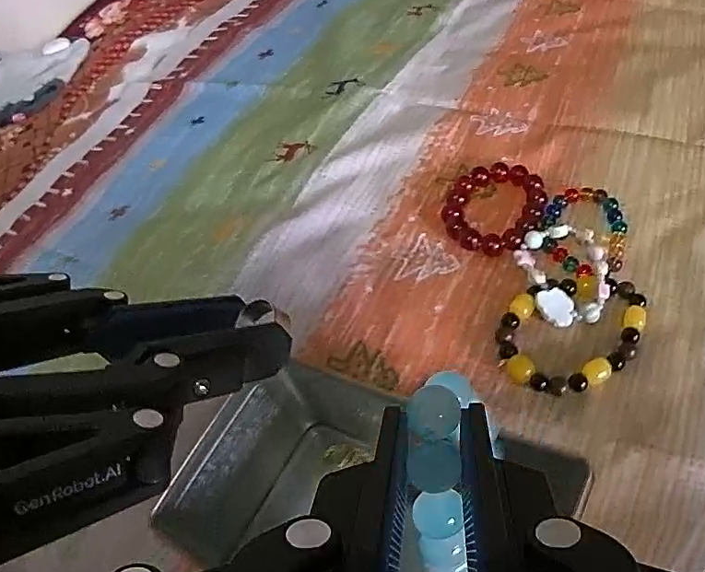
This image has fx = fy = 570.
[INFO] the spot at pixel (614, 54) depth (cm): 41.7
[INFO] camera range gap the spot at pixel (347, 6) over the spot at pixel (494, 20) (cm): 8.9
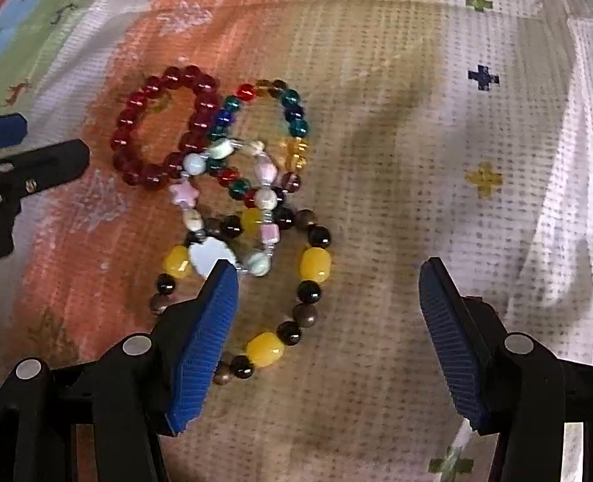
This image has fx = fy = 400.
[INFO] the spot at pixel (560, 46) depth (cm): 15.8
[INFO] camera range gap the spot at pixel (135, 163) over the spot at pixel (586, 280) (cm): 6.4
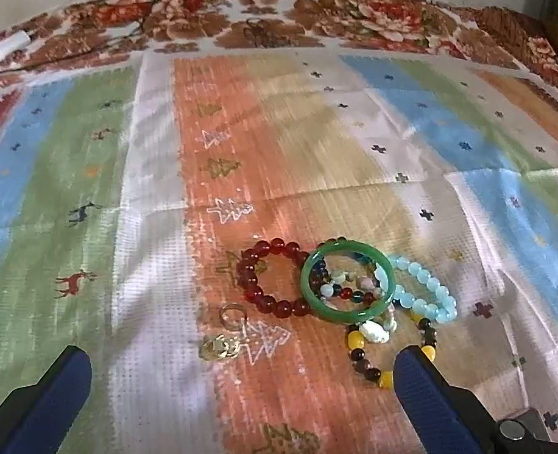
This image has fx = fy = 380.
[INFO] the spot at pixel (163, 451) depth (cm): 18.7
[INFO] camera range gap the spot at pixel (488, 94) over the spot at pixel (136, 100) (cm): 15.1
